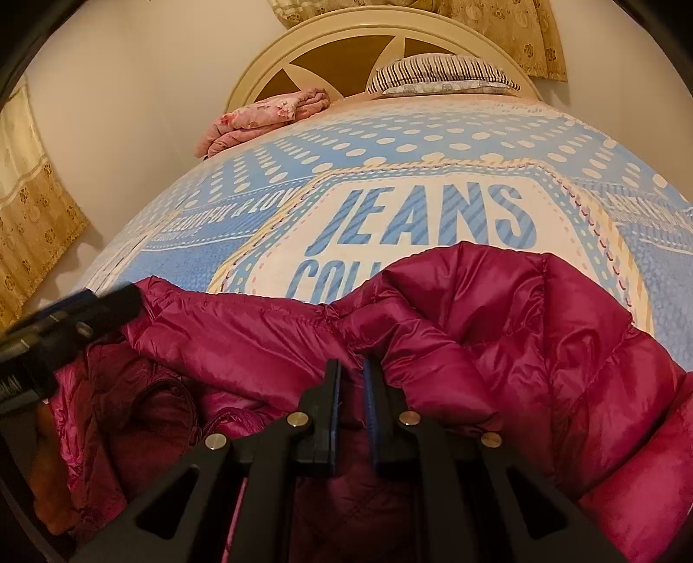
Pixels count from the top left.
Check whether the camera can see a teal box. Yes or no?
no
Can you see the blue dotted bedspread? Yes or no?
yes
Depth estimate for the point at (313,292), please.
approx. 16.8 cm
Quick one: depth of the point at (258,498)?
approx. 4.2 cm
Guess how far the jacket at (497,328) is from the lens.
approx. 9.4 cm
